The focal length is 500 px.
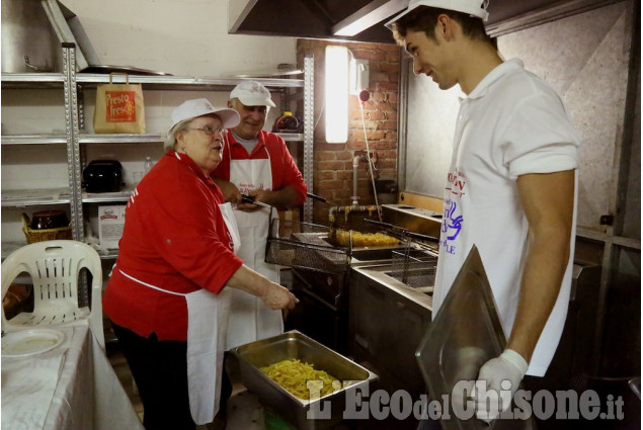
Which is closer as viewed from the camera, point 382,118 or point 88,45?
point 88,45

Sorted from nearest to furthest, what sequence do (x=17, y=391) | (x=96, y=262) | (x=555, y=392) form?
(x=17, y=391), (x=555, y=392), (x=96, y=262)

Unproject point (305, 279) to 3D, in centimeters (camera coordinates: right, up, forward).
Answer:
(-11, -45, 348)

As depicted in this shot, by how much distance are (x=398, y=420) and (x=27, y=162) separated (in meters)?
3.47

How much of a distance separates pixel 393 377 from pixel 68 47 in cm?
316

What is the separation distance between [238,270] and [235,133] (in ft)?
4.35

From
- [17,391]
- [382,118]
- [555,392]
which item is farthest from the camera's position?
[382,118]

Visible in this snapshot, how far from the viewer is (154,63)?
415 centimetres

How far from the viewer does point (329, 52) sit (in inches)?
166

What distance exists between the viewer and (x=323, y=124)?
172 inches

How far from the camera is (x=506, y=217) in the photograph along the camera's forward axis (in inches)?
51.2

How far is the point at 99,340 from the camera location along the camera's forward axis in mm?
2283

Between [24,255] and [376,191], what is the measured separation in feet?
9.50

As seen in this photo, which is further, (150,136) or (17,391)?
(150,136)

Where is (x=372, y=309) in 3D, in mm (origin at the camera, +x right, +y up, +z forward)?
(277, -515, 2715)

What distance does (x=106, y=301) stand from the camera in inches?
89.5

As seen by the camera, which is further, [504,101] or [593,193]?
[593,193]

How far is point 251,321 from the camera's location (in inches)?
125

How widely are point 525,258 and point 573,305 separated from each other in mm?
1037

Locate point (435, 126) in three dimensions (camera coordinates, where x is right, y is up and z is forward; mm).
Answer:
(939, 723, 4074)

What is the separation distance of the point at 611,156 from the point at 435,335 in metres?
1.87

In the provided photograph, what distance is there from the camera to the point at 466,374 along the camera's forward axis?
1109 millimetres

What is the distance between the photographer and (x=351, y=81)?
4324mm
